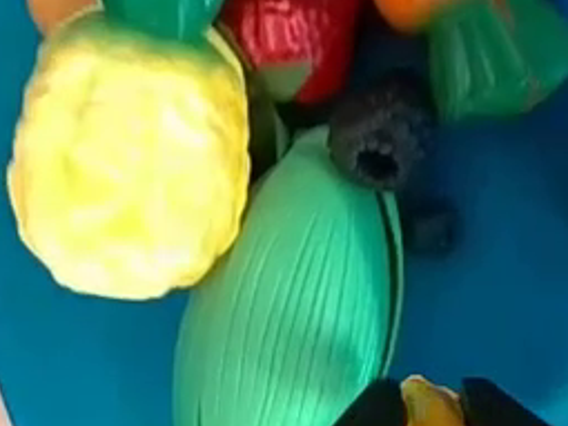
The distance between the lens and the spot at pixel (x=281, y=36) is 0.150m.
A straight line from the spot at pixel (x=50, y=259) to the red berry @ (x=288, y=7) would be 0.067m long.
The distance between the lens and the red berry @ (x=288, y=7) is 0.149m.
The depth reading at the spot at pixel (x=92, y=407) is 0.163m.
